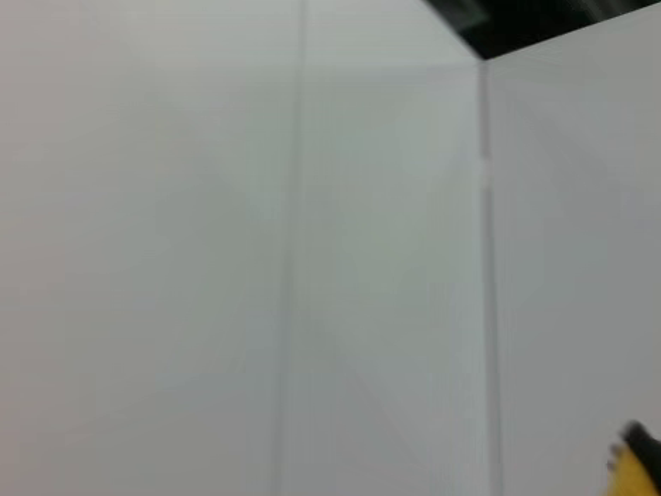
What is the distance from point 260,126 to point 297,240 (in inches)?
4.11

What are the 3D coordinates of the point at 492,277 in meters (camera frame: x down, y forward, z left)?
(0.036, 1.033, -0.194)

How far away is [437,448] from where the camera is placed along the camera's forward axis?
2.815 feet

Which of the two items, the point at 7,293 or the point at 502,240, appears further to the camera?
the point at 502,240

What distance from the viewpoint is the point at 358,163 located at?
871 mm

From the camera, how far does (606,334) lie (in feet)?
3.037

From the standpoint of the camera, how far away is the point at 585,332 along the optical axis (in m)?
0.939

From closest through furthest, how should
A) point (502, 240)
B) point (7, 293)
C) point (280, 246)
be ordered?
1. point (7, 293)
2. point (280, 246)
3. point (502, 240)

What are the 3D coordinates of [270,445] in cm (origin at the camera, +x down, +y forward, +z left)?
(15.3, 66.3, 4.6)

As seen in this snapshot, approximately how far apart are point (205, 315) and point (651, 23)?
0.737 metres

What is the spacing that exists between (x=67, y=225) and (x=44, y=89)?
0.090 meters

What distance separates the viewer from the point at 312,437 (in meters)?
0.708

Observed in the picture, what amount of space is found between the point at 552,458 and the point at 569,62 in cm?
51.5

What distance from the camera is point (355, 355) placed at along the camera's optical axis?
78.5cm

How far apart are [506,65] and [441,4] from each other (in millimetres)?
2255

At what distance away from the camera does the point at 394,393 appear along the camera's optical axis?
82.2cm

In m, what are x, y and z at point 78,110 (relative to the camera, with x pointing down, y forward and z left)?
(-0.092, 0.584, 0.170)

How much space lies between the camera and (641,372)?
2.910ft

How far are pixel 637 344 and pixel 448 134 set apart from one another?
1.095ft

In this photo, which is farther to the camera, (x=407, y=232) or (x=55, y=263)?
(x=407, y=232)

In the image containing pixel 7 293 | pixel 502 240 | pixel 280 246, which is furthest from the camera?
pixel 502 240

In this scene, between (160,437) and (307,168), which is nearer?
(160,437)

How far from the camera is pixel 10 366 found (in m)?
0.500
